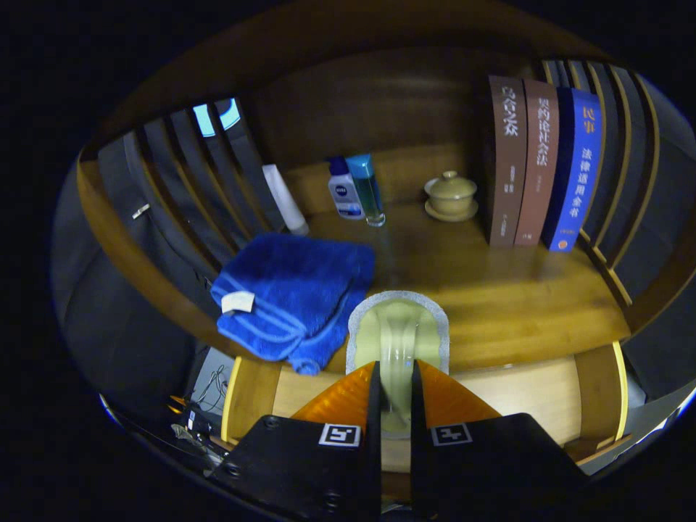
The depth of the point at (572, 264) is 205 millimetres.
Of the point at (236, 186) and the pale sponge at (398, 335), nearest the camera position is the pale sponge at (398, 335).
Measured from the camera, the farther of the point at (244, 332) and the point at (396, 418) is the point at (244, 332).
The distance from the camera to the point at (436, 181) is 338 millimetres.
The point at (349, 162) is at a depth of 311 millimetres.
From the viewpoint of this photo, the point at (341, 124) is 338 millimetres away.
